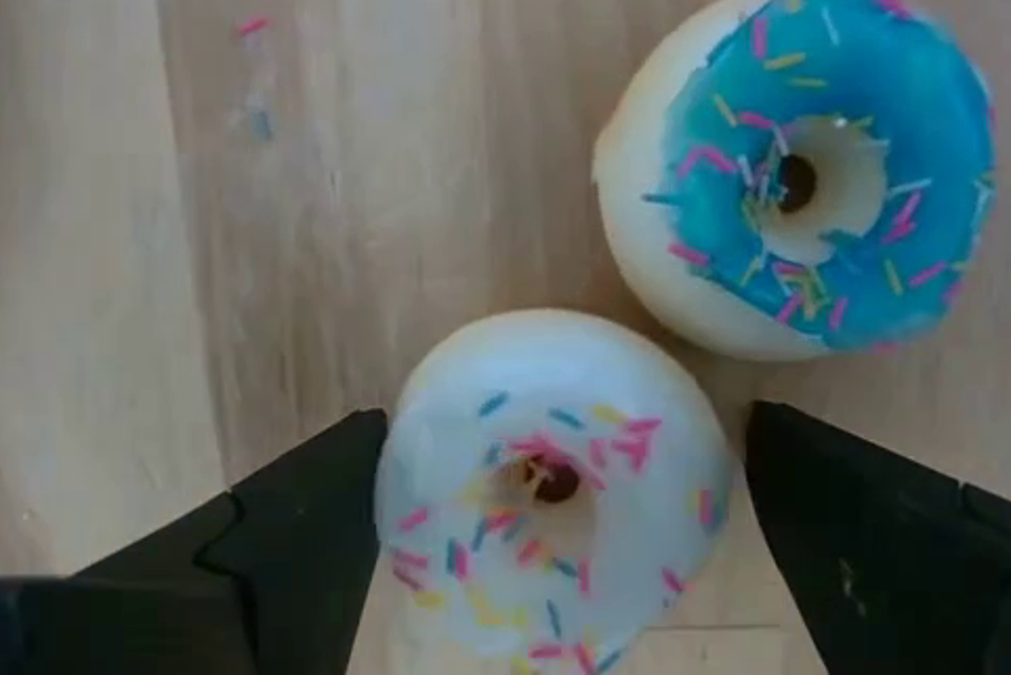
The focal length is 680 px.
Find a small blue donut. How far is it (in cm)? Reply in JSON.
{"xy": [827, 190], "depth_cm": 8.8}
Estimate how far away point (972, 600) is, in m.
0.061
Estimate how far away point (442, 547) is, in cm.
9.1
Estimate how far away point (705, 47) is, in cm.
8.0
